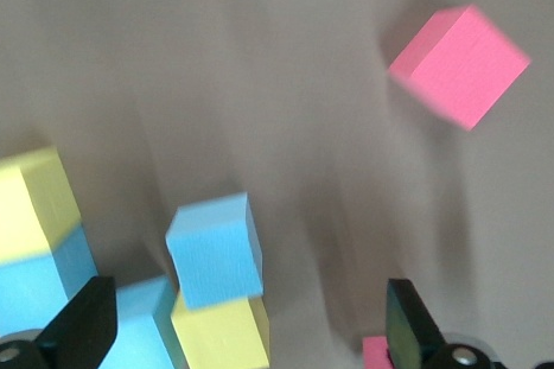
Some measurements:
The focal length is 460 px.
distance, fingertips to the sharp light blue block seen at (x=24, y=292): 254 millimeters.
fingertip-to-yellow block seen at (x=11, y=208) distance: 238 millimeters.
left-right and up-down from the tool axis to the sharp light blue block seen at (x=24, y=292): 179 millimeters to the left, 72 millimeters down.
